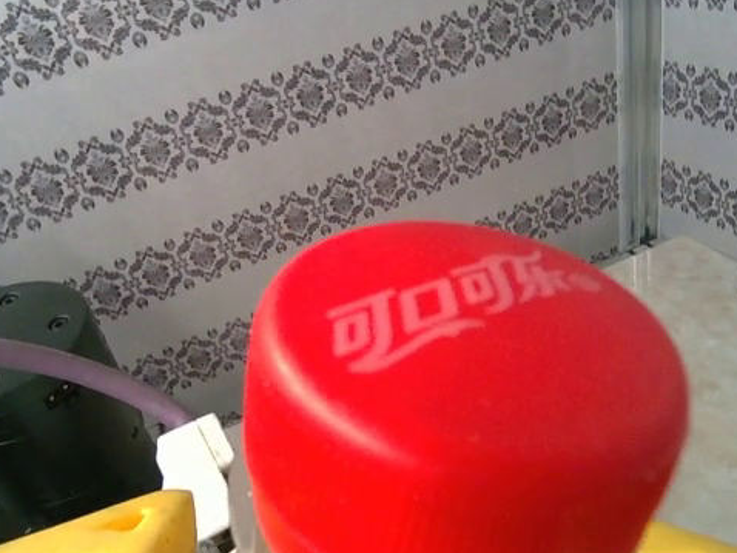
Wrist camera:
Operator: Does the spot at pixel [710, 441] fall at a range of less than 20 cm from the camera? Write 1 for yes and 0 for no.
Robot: 0
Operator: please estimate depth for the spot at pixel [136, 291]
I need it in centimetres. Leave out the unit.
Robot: 70.0
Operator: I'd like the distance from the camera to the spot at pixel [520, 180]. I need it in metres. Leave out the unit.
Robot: 0.823
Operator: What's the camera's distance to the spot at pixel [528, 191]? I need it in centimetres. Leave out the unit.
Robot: 83.6
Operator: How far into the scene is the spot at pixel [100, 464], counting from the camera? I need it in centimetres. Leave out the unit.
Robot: 20.6
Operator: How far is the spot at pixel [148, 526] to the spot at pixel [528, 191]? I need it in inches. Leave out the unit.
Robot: 32.0
